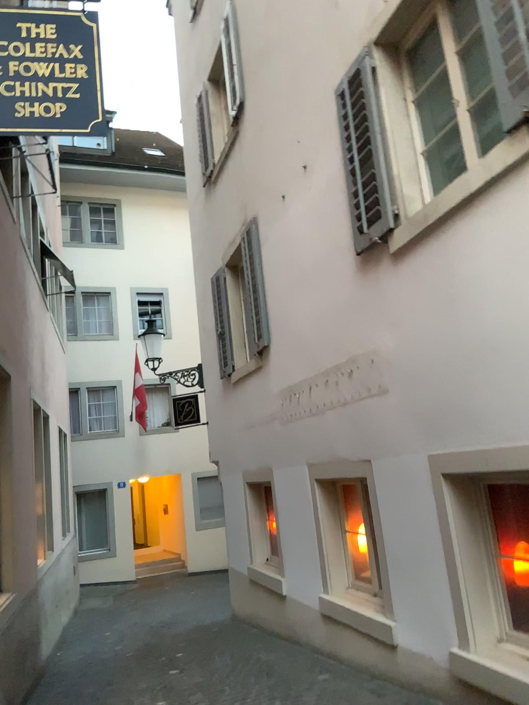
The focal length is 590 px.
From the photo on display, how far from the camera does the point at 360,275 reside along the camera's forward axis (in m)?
4.48

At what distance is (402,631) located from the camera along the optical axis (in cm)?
413

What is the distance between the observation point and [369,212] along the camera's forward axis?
4.23 meters

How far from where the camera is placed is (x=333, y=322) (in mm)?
4867

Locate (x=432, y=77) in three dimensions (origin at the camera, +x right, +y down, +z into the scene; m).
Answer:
(1.14, -1.80, 3.95)

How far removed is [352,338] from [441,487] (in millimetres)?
1412

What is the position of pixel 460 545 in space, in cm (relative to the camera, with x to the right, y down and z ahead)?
(120, 122, 358)

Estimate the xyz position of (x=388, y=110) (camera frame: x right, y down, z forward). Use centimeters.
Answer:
(88, -164, 412)

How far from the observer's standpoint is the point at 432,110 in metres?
3.96

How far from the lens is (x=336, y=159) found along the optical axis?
469 cm

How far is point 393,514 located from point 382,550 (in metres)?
0.39

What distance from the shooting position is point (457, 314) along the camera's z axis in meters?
3.41

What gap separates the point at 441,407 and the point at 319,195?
7.30 feet

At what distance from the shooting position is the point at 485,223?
10.4 ft

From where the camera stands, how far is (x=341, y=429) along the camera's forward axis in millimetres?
4891

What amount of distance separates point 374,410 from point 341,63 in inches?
106

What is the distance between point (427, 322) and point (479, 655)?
1.98m
